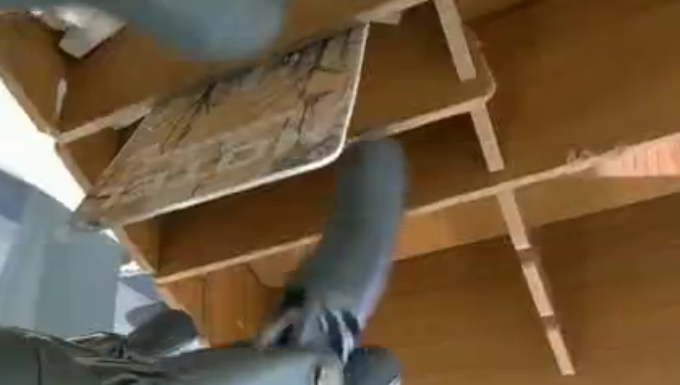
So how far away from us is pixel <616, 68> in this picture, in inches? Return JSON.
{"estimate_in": 6.8}

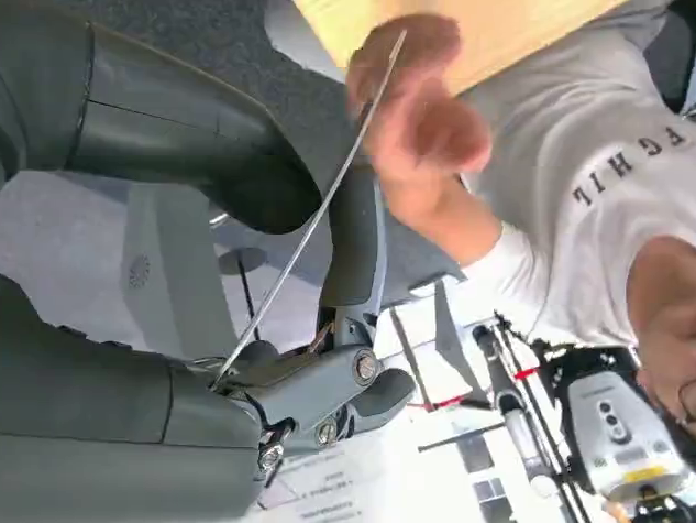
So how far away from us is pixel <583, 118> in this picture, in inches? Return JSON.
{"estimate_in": 29.6}

